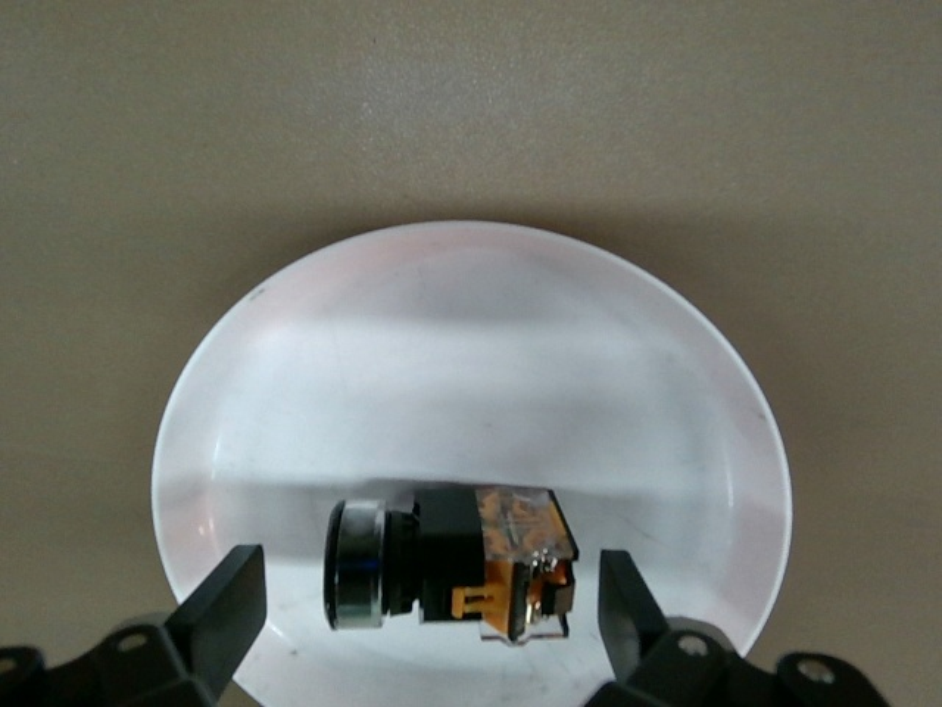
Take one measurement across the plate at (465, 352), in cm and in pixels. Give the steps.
Actual size ~ 17.8 cm
Opposite edges: (155, 464), (786, 464)
Size in the image = 786 - 155 = 631 px
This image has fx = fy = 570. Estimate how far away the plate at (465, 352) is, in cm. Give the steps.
Depth = focal length * actual size / size in the image = 570 * 17.8 / 631 = 16.1 cm
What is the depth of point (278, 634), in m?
0.198
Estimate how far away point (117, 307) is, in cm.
17.4
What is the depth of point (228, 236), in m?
0.166
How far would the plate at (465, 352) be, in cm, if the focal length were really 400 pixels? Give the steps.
Depth = focal length * actual size / size in the image = 400 * 17.8 / 631 = 11.3 cm
